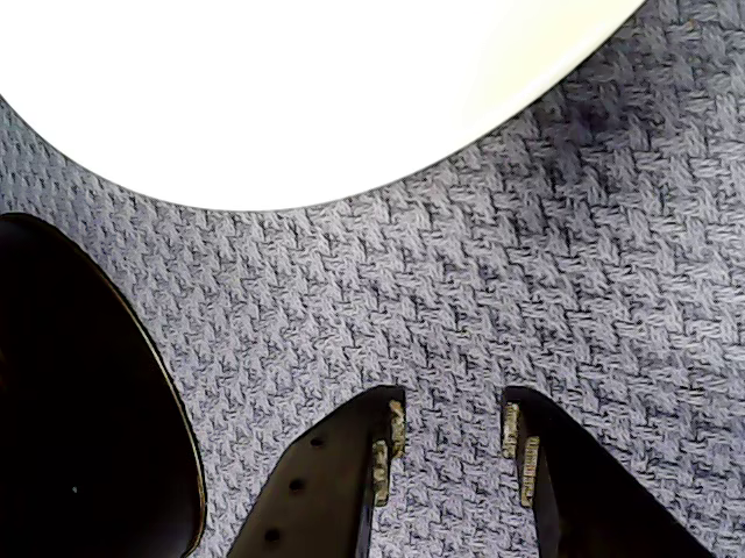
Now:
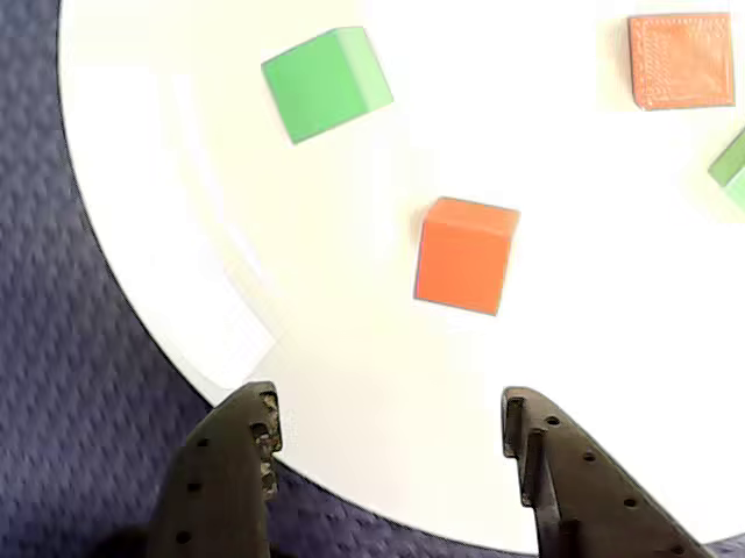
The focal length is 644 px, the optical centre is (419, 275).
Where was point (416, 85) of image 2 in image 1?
out of view
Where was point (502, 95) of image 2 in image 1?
out of view
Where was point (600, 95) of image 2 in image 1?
out of view
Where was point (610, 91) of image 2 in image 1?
out of view
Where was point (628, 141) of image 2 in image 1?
out of view
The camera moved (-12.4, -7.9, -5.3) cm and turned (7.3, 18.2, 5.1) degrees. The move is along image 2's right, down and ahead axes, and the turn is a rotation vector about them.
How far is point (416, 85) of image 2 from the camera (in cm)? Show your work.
In image 1: out of view, so can't triangulate
Estimated depth: about 16.3 cm
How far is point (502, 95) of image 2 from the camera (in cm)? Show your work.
In image 1: out of view, so can't triangulate
Estimated depth: about 15.8 cm
